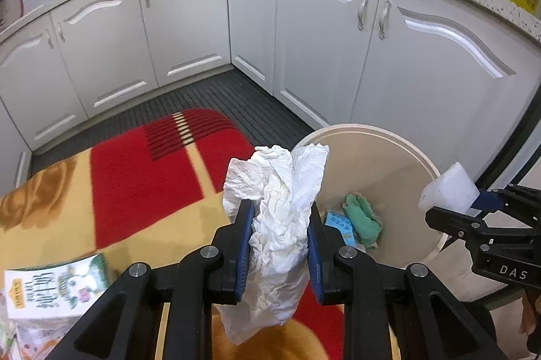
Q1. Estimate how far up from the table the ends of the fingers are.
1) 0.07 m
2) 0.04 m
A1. 1) 0.07 m

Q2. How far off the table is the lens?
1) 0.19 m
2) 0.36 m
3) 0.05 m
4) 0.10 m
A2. 1) 0.19 m

